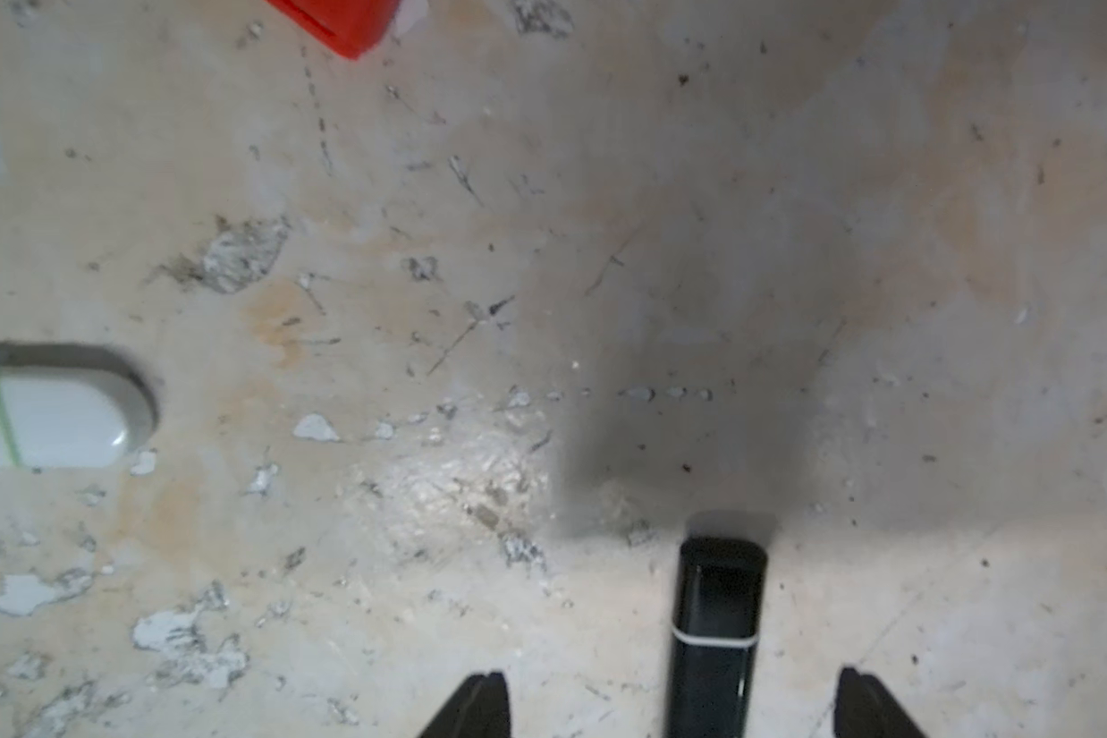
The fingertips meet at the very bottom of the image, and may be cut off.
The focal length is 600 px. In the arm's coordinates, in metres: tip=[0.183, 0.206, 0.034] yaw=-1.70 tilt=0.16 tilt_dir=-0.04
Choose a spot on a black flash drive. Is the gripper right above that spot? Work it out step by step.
Black flash drive: pixel (718, 600)
Spot straight below the gripper: (650, 590)
Gap right in the picture ≈ 0.014 m
Gap up in the picture ≈ 0.004 m
Picture right, in the arm's axes = (cos(yaw), sin(yaw)) = (cos(-1.70), sin(-1.70)) = (-0.129, -0.992)
Picture up, in the arm's axes = (-sin(yaw), cos(yaw)) = (0.992, -0.129)
Move = gap right · picture right + gap up · picture up = 0.014 · (-0.129, -0.992) + 0.004 · (0.992, -0.129) = (0.002, -0.014) m
New position = tip + move = (0.183, 0.206) + (0.002, -0.014) = (0.185, 0.192) m
Length of the move = √(0.002² + (-0.014)²) = 0.014 m
Lined up (within 0.02 m)? 0.014 < 0.02, so yes
